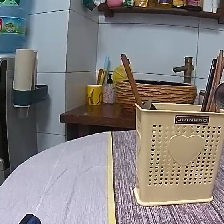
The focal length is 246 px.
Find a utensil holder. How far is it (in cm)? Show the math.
Location: (181, 155)
Edges: (136, 154), (220, 155)
Size in pixels = √((220 − 136)² + (155 − 154)²) = 84 px
Real size ≈ 13.4 cm
Distance from the camera = focal length × real size / size in pixels = 246 × 13.4 / 84 = 39.2 cm
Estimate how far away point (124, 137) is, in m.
0.718
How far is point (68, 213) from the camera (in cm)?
34.7
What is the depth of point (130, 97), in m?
1.037
